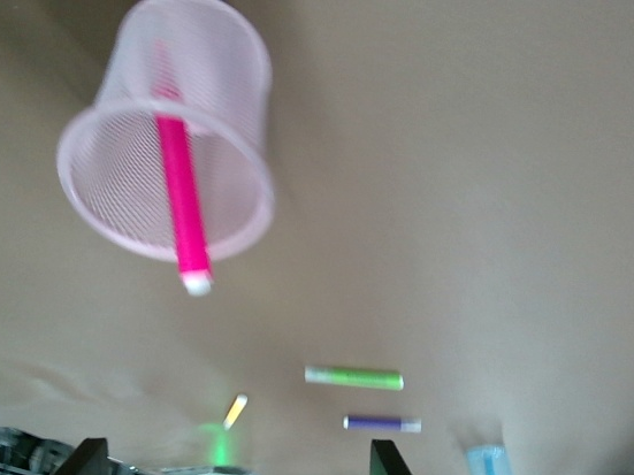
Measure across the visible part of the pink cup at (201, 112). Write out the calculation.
Real span ≈ 12.7 cm
Endpoints: (128, 250), (249, 24)
Apparent span = √((249 − 128)² + (250 − 24)²) = 256 px
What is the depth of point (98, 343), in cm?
52.7
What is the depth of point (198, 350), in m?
0.53
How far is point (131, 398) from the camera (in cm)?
68.5
